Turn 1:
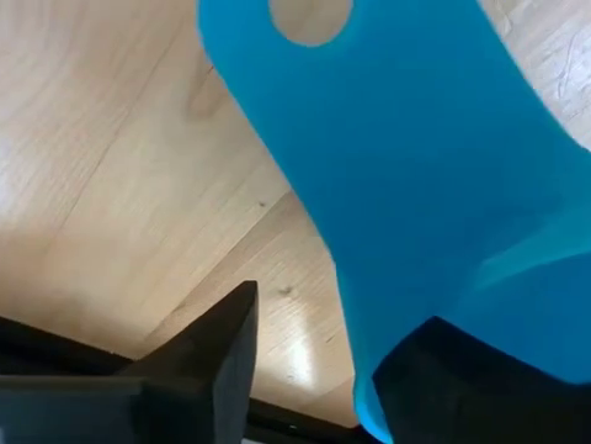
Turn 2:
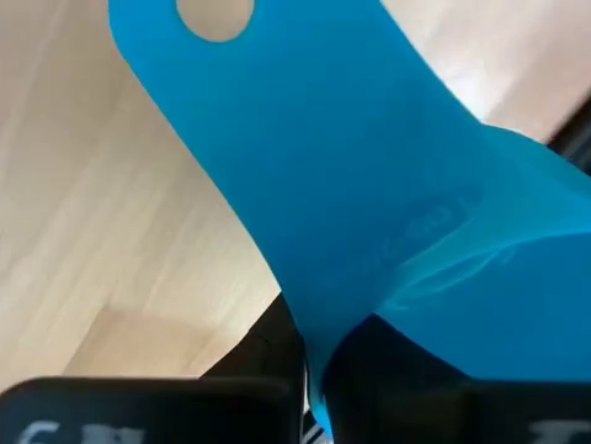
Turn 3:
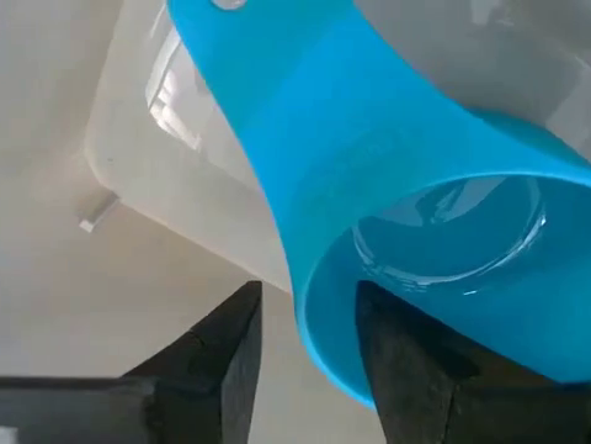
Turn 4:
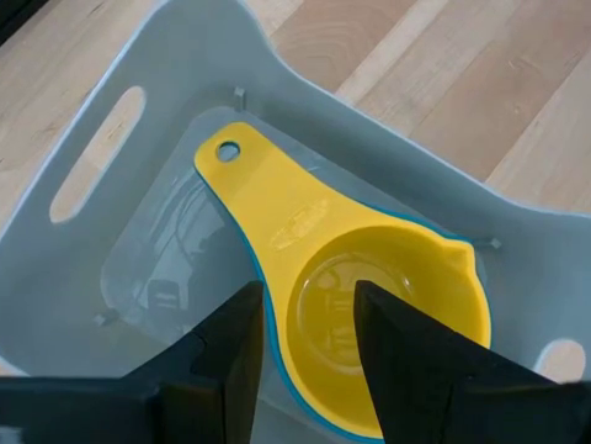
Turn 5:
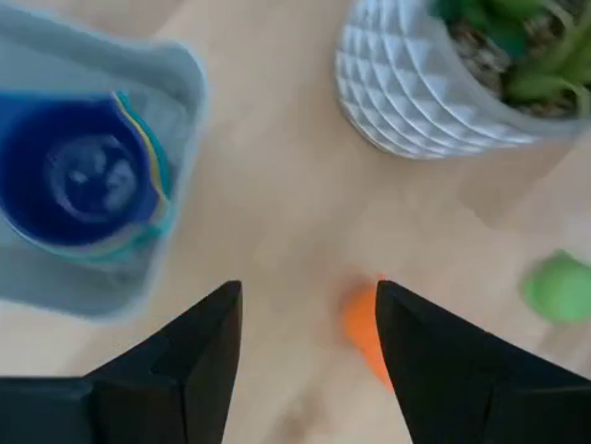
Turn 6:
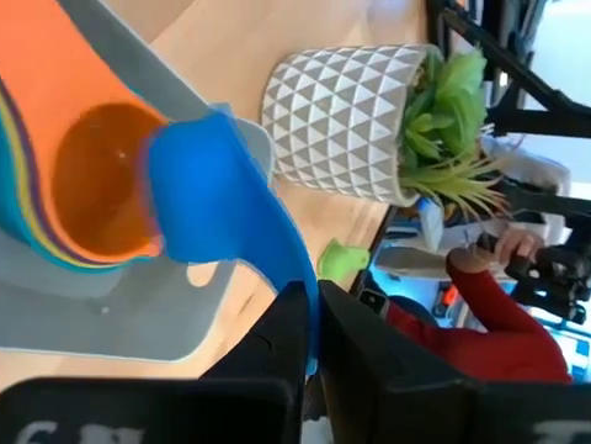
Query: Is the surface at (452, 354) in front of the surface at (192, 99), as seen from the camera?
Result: No
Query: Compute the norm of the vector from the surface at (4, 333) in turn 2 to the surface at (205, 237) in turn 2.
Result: Approximately 0.075 metres.
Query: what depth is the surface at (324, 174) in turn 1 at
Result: Estimated at 0.103 metres.
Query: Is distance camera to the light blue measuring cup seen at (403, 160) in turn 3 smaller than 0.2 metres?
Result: Yes
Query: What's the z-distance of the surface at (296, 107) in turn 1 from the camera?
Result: 0.096 metres, roughly.
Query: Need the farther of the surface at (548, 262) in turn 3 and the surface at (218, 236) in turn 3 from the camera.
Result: It's the surface at (218, 236) in turn 3.
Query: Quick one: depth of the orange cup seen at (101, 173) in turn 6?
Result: It's about 0.172 metres away.
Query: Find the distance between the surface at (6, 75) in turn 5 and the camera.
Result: Close to 0.233 metres.
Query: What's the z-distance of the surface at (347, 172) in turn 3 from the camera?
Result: It's about 0.086 metres away.
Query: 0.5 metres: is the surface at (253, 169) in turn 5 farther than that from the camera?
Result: No
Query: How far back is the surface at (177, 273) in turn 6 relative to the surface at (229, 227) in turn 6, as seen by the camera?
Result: Estimated 0.085 metres.
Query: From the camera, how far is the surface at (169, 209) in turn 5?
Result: Somewhere near 0.204 metres.
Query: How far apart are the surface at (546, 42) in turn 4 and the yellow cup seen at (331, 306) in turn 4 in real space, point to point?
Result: They're about 0.202 metres apart.
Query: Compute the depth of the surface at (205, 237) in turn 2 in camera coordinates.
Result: 0.145 metres from the camera.
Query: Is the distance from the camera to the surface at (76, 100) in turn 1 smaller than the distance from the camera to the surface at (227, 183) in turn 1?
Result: Yes
